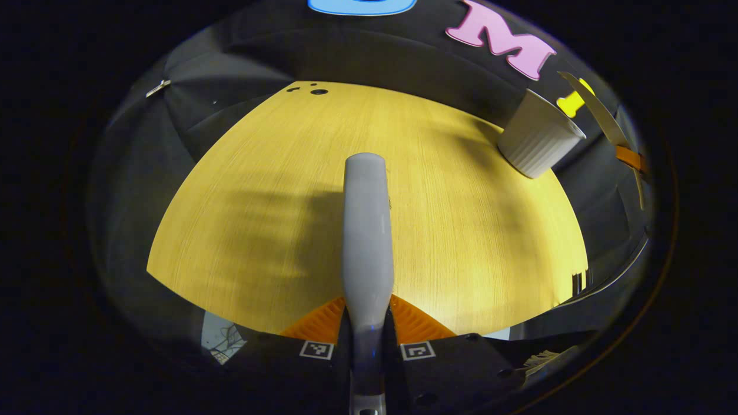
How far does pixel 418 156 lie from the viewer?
33.9 cm

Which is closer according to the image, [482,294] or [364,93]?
[482,294]

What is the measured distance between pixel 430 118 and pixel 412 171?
0.889 feet

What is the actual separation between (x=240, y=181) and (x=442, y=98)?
26.26 inches

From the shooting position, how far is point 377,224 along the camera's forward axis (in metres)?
0.12

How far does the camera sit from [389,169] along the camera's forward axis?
30.5cm

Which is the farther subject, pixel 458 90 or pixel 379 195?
pixel 458 90

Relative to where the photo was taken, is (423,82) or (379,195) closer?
(379,195)

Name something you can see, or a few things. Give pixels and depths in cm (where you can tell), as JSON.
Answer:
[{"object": "white ribbed garbage bin", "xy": [540, 139]}, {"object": "wooden desktop", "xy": [258, 231], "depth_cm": 20.7}, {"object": "dustpan", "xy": [599, 116]}, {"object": "small broom", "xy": [367, 231], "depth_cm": 12.1}]

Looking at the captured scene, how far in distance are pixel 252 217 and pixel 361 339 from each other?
0.21m

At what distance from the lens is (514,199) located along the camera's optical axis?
1.063 feet

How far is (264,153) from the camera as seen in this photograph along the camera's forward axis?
0.29 meters

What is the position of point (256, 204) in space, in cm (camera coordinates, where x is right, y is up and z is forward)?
(-15.6, 0.5, 22.9)

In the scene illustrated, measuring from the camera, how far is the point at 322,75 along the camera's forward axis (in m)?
0.50

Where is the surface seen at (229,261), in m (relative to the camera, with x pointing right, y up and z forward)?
(-0.172, -0.075, 0.176)

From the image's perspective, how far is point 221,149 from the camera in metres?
0.28

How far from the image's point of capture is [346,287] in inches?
4.19

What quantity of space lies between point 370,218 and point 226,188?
0.26m
